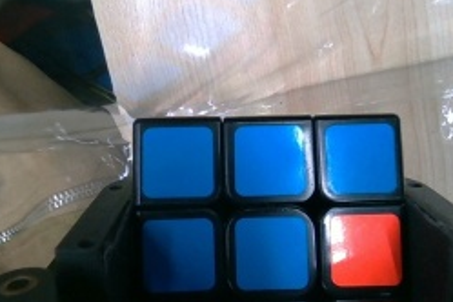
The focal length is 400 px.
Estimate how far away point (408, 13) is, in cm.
16.6
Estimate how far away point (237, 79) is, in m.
0.186
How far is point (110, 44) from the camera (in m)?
0.197
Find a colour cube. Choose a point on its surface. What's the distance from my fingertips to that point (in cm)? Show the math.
Where the fingertips would meet: pixel (257, 203), depth ~ 11.2 cm
Colour cube: pixel (268, 193), depth ~ 8.7 cm
Forward = object depth - fingertip depth = 8.7 - 11.2 = -2.5 cm
Right of the fingertips ~ 0.0 cm
Down from the fingertips ~ -0.4 cm
Total distance = sqrt(forward**2 + right**2 + down**2) = sqrt((-2.5)**2 + 0.0**2 + (-0.4)**2) = 2.5 cm
